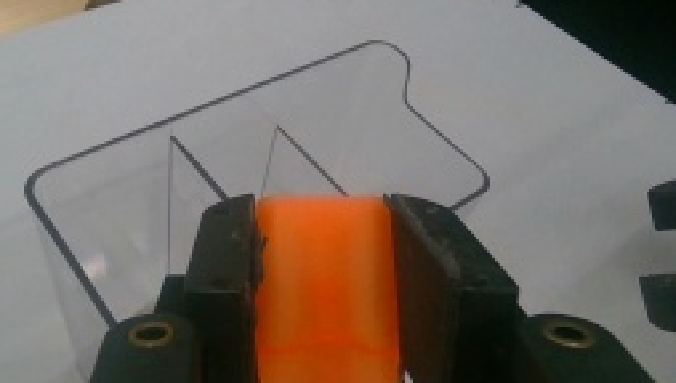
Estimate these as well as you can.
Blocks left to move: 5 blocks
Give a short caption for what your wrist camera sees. Gripper holding an orange block
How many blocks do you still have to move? 5 blocks
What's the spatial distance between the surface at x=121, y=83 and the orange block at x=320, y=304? About 25.7 cm.
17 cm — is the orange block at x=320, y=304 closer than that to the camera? Yes.
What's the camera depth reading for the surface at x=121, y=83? About 30.6 cm.
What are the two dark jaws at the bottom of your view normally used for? They are used to grip and hold objects.
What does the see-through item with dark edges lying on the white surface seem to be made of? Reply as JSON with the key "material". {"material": "clear plastic"}
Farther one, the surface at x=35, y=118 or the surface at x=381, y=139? The surface at x=35, y=118.
